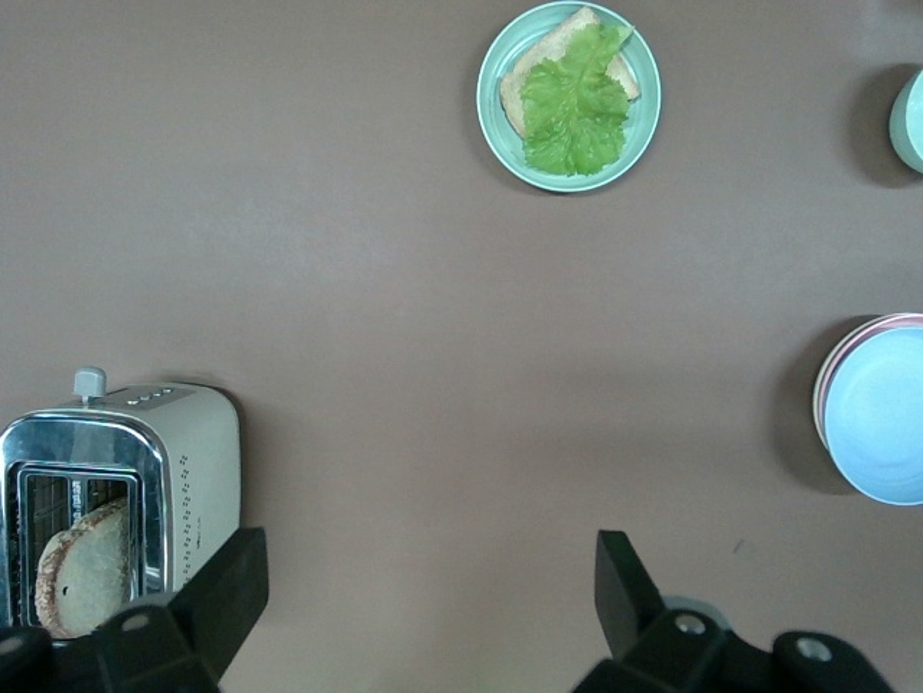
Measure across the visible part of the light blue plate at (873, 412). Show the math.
Real size ≈ 18.5 cm
Opposite edges: (873, 337), (873, 497)
Size in the image = 497 − 337 = 160 px
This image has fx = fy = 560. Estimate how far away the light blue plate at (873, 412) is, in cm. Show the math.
Distance from the camera = focal length × real size ÷ size in the image = 560 × 18.5 ÷ 160 = 64.8 cm
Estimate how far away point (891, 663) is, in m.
0.69
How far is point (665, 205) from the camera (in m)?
0.64
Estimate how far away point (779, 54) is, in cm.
62.3
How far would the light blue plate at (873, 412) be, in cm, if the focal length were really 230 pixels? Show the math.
Distance from the camera = focal length × real size ÷ size in the image = 230 × 18.5 ÷ 160 = 26.6 cm
